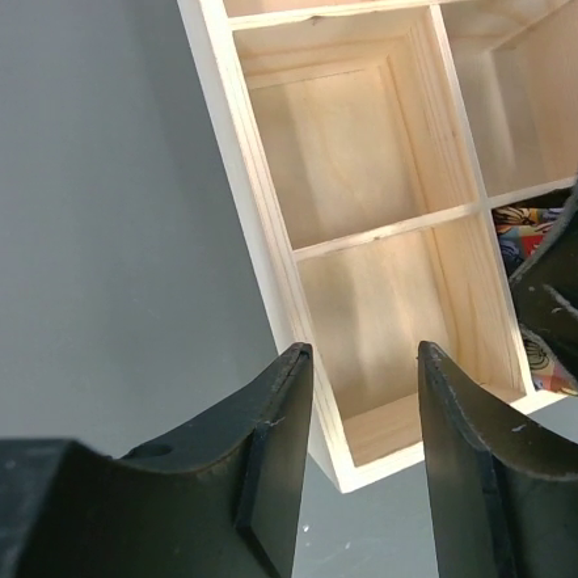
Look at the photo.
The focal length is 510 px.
In the pointing direction, the distance still to close between the jaws and the wooden tray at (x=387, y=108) is 0.125 m.
Measured left/right from the fingertips, the fabric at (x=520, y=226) sits 0.055 m right.
Lining my fingers up with the wooden tray takes a sideways move of 0.010 m right.
Counting only the direction the gripper points, the fabric is ahead of the jaw tips by 0.052 m.
